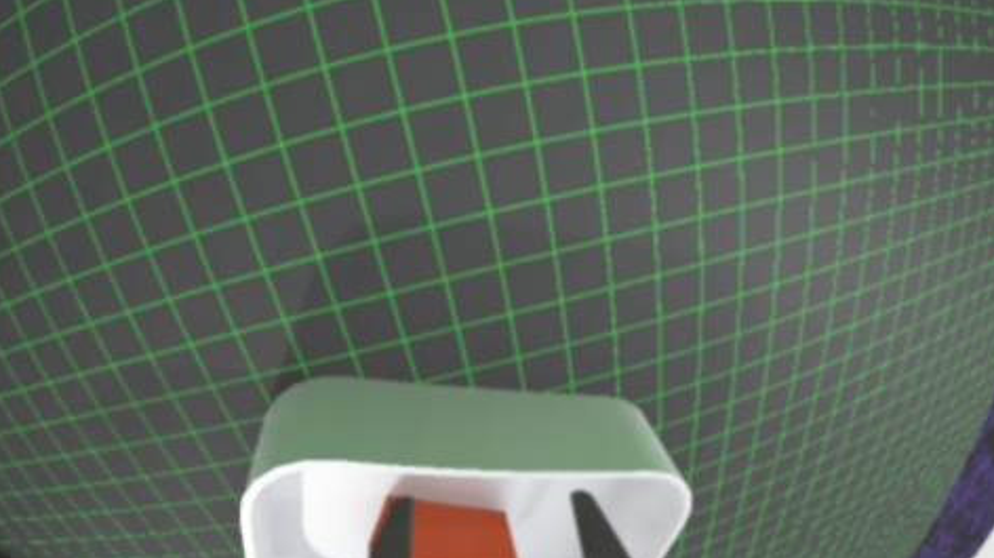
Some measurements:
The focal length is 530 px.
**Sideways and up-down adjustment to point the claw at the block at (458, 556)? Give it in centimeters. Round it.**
Just 1 centimeter left and 12 centimeters down.

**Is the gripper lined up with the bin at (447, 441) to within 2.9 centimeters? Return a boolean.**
false

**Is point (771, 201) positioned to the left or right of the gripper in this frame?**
Pretty sure it's right.

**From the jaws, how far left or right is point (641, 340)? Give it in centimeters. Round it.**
Should be 8 centimeters right.

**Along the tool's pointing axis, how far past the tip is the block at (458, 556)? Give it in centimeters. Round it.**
6 centimeters in the pointing direction.

